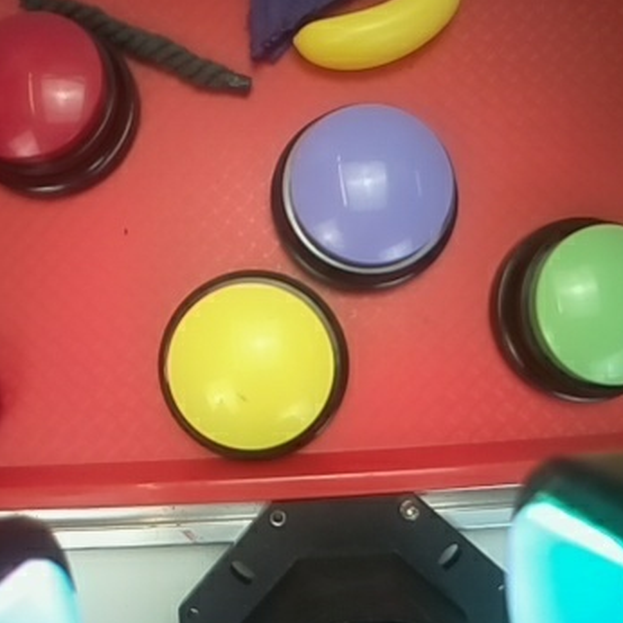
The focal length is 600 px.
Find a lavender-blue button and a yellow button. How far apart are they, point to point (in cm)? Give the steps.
Lavender-blue button: at (368, 186), depth ≈ 26.6 cm
Yellow button: at (252, 364), depth ≈ 26.3 cm
Offset across the image ≈ 9.5 cm
Depth offset = 26.6 − 26.3 = 0.3 cm
Straight-line distance = √(offset across the image² + depth offset²) = √(9.5² + 0.3²) = 9.5 cm
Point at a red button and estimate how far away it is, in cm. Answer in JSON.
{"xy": [33, 90], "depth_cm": 27.2}
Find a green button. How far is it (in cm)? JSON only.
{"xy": [611, 306], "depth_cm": 25.8}
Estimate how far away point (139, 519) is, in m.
0.299
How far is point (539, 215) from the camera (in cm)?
29.8
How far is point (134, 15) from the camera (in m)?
0.305
